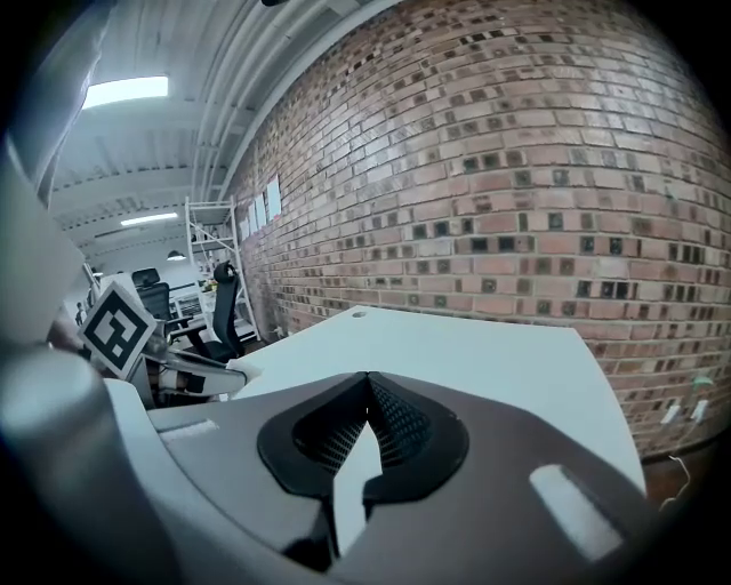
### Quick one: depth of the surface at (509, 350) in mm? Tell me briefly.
It's 311mm away.

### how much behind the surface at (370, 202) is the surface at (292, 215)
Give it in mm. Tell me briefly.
About 358mm further away.

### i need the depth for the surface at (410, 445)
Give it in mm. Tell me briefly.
Looks like 62mm.

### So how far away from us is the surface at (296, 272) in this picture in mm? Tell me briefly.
Estimated at 1111mm.

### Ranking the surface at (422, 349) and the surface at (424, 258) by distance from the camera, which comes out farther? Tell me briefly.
The surface at (424, 258) sits farther back.

